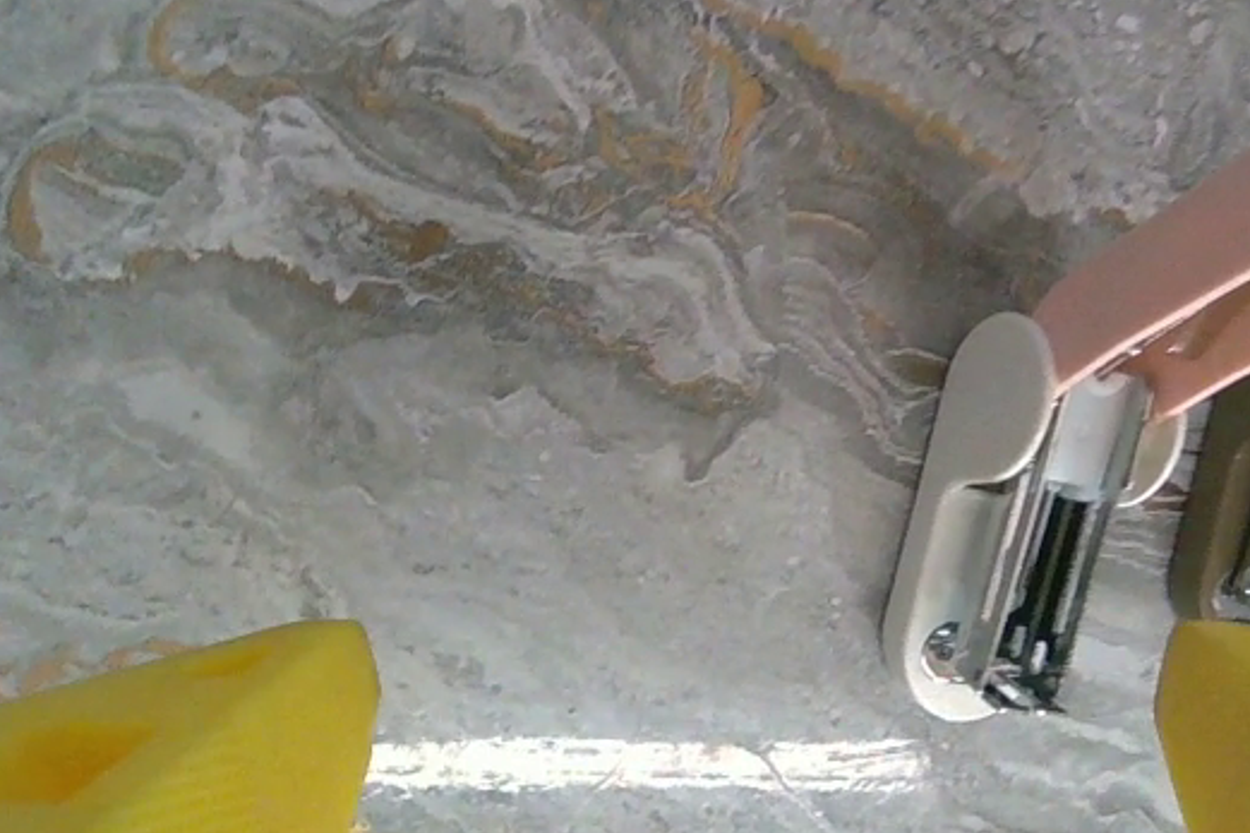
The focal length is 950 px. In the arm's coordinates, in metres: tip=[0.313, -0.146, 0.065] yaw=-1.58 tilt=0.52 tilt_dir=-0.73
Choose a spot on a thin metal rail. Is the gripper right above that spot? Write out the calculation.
Thin metal rail: pixel (1049, 572)
Where the gripper would land: (646, 534)
Error right in the picture ≈ 0.058 m
Error up in the picture ≈ -0.006 m
Picture right, in the arm's axes = (cos(yaw), sin(yaw)) = (cos(-1.58), sin(-1.58)) = (-0.009, -1.000)
Picture up, in the arm's axes = (-sin(yaw), cos(yaw)) = (1.000, -0.009)
Move = error right · picture right + error up · picture up = 0.058 · (-0.009, -1.000) + (-0.006) · (1.000, -0.009) = (-0.007, -0.058) m
New position = tip + move = (0.313, -0.146) + (-0.007, -0.058) = (0.306, -0.204) m
Length of the move = √((-0.007)² + (-0.058)²) = 0.058 m
Lined up (within 0.02 m)? 0.058 ≥ 0.02, so no
